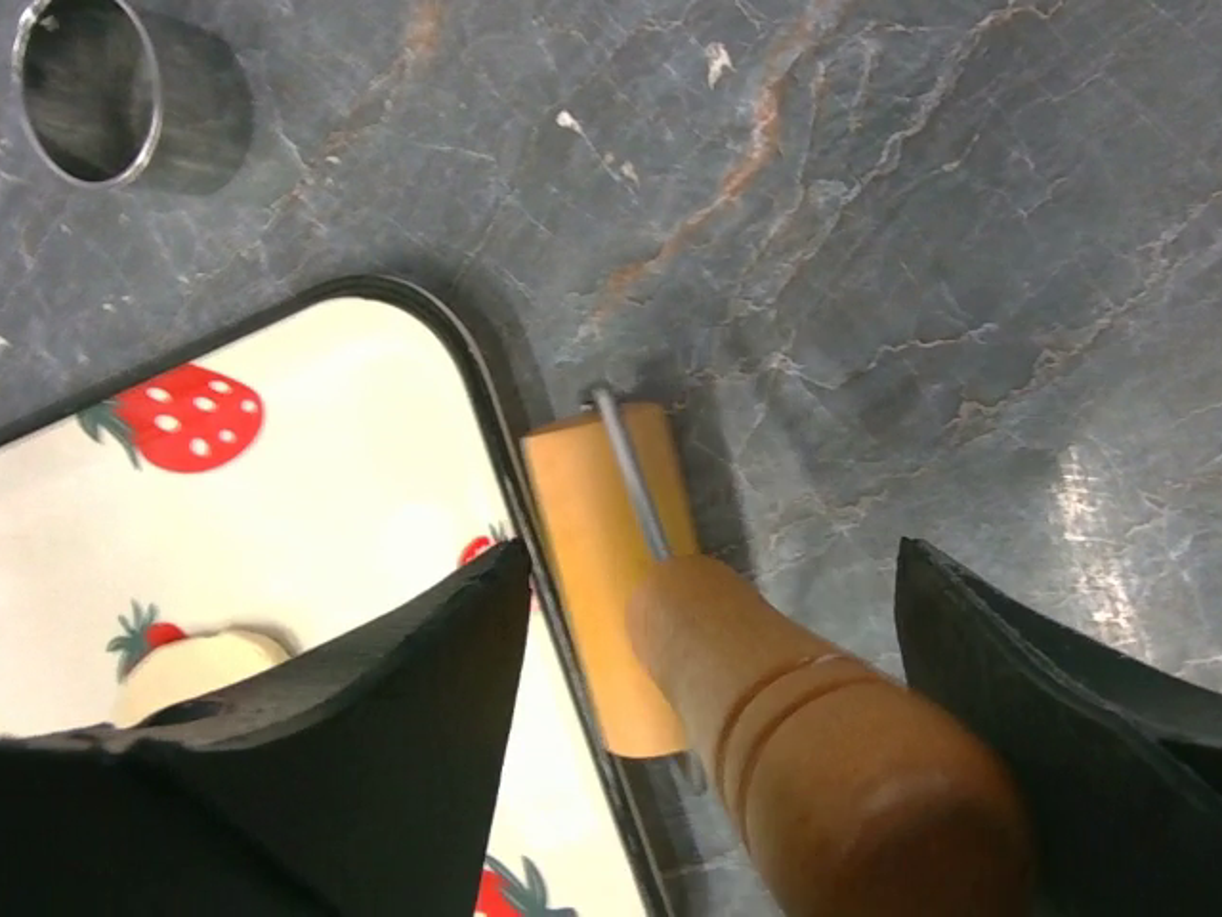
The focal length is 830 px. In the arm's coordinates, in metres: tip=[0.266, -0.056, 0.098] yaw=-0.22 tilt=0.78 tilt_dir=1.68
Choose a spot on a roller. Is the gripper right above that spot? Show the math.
Roller: at (867, 793)
Spot straight below the gripper: (817, 471)
Offset right in the picture: about 0.036 m
Offset up in the picture: about -0.009 m
Picture right, in the arm's axes = (cos(yaw), sin(yaw)) = (cos(-0.22), sin(-0.22)) = (0.976, -0.218)
Picture up, in the arm's axes = (-sin(yaw), cos(yaw)) = (0.218, 0.976)
Move = offset right * picture right + offset up * picture up = 0.036 * (0.976, -0.218) + (-0.009) * (0.218, 0.976) = (0.033, -0.017) m
New position = tip + move = (0.266, -0.056) + (0.033, -0.017) = (0.299, -0.073) m
Distance to move = sqrt(0.033^2 + (-0.017)^2) = 0.037 m
Lined up (within 0.02 m)? 0.037 >= 0.02, so no
